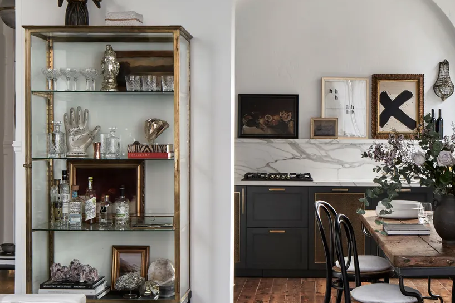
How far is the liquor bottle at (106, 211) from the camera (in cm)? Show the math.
Edge pixels: (106, 194), (105, 229)
Real size ≈ 21.9 cm
Apparent size = √((106 − 105)² + (229 − 194)²) = 35 px
Focal length ≈ 630 px
Distance = focal length × real size ÷ apparent size = 630 × 21.9 ÷ 35 = 394.2 cm
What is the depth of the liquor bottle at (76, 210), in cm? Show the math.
Edge pixels: (76, 187), (75, 229)
Real size ≈ 25.6 cm
Apparent size = √((76 − 75)² + (229 − 187)²) = 42 px
Distance = focal length × real size ÷ apparent size = 630 × 25.6 ÷ 42 = 384.0 cm
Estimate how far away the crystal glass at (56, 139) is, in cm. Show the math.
Edge pixels: (57, 120), (56, 157)
Real size ≈ 22.8 cm
Apparent size = √((57 − 56)² + (157 − 120)²) = 37 px
Distance = focal length × real size ÷ apparent size = 630 × 22.8 ÷ 37 = 388.2 cm
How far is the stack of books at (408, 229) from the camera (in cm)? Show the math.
Edge pixels: (382, 228), (430, 230)
Real size ≈ 27.4 cm
Apparent size = √((430 − 382)² + (230 − 228)²) = 48 px
Distance = focal length × real size ÷ apparent size = 630 × 27.4 ÷ 48 = 359.6 cm
